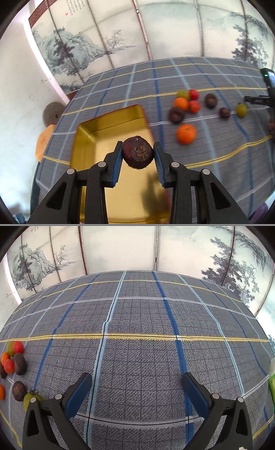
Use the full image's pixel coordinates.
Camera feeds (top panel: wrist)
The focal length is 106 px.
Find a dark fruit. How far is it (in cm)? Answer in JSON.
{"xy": [138, 152], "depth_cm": 10.1}
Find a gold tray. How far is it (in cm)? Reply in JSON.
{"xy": [110, 119], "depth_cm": 25.9}
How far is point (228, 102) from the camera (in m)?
0.229
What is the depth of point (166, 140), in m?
0.216
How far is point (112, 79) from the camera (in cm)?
49.6
